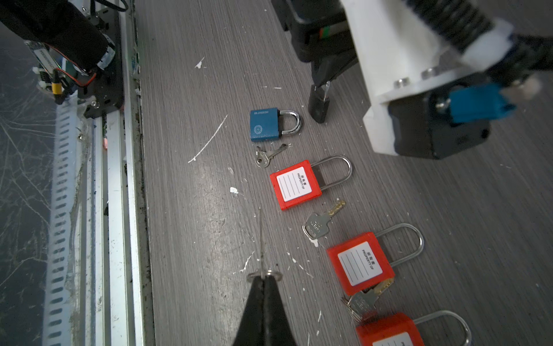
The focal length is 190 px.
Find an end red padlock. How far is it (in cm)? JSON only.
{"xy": [294, 182], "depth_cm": 20.4}
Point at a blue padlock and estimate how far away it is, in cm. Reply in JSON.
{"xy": [263, 130], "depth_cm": 23.2}
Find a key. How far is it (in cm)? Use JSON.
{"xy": [315, 227], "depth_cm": 20.7}
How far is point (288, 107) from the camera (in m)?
0.250
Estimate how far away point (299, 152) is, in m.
0.232
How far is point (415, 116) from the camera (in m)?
0.094
